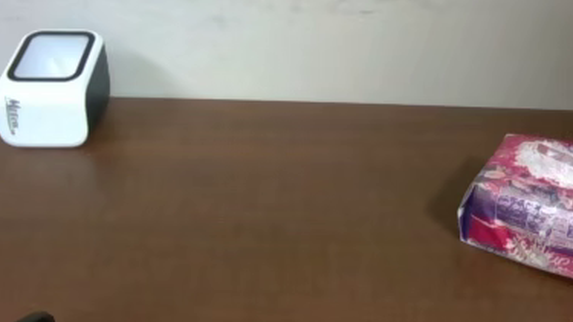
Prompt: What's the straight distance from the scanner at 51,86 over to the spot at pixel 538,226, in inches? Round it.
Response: 18 inches

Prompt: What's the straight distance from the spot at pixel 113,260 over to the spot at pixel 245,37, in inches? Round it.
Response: 13 inches

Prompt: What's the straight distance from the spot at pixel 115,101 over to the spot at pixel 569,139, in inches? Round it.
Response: 21 inches

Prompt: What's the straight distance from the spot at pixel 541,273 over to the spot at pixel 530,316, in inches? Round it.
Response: 2 inches

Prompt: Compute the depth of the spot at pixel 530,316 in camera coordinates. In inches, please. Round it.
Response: 13 inches

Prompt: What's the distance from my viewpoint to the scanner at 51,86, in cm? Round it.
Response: 50 centimetres

